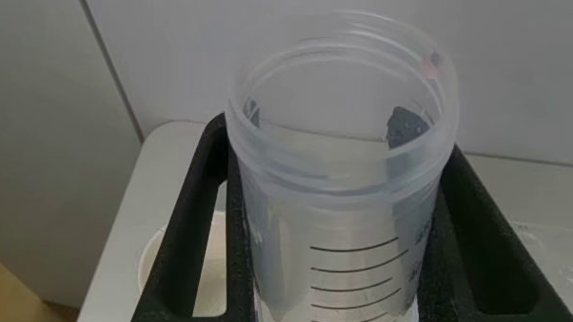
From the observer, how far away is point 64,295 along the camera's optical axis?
1.23 m

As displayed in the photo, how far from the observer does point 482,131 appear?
0.49 meters

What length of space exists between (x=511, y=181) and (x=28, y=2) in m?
0.40

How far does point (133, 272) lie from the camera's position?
0.49 meters

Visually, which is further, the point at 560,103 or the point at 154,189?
the point at 154,189

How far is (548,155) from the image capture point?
49.9cm

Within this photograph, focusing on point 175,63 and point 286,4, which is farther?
point 175,63

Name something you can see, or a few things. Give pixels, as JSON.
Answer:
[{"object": "empty tube", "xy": [342, 228]}]

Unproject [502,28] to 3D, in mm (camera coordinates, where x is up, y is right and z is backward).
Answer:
(86, 139, -395)

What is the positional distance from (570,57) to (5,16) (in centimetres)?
42.0

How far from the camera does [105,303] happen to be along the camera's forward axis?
18.62 inches

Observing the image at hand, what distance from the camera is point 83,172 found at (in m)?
0.70

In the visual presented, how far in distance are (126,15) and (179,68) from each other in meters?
0.06

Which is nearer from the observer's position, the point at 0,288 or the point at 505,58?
the point at 505,58

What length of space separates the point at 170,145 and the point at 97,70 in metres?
0.09

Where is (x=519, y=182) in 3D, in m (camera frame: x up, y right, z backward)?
(-0.017, 0.185, -0.490)

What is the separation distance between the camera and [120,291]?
47.9cm

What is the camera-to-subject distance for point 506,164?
0.50 meters
